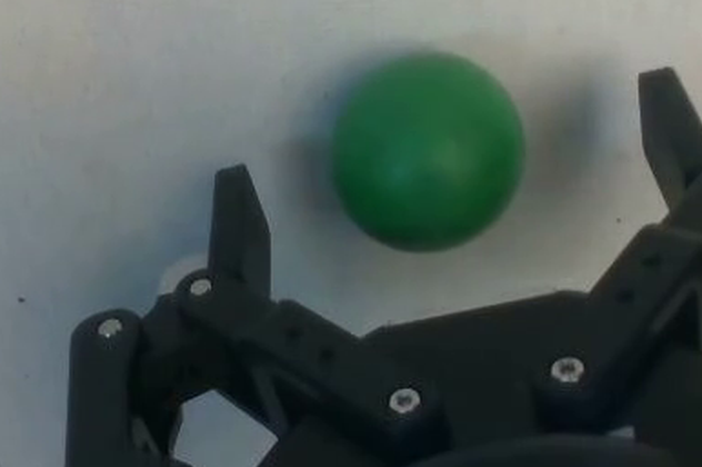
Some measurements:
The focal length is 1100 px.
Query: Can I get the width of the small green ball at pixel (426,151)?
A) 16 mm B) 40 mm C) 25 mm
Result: B) 40 mm
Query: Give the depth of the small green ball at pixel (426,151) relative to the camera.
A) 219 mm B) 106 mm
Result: A) 219 mm
